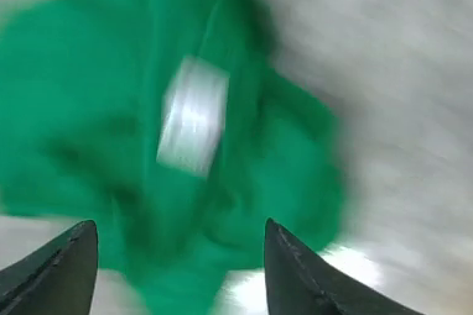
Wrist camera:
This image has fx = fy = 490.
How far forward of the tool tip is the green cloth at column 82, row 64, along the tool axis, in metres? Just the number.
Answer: 0.229
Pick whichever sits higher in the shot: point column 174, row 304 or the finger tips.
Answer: the finger tips
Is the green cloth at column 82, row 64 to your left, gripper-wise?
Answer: yes
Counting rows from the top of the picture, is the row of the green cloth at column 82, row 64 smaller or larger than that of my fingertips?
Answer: smaller
